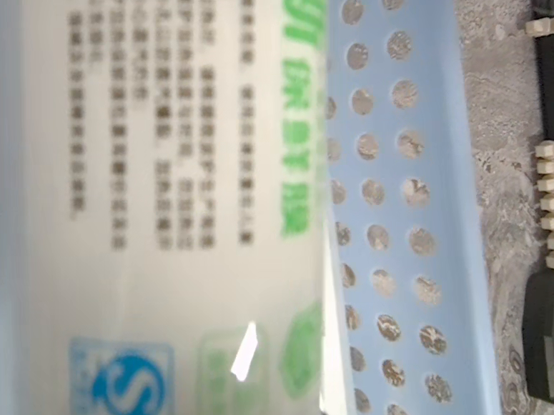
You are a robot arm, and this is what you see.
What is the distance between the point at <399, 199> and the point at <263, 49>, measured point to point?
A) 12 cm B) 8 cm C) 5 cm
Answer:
A
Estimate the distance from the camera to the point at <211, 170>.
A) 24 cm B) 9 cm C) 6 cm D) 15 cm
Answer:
C
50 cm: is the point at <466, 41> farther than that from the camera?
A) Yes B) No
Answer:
B
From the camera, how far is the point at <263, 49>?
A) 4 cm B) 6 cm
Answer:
B
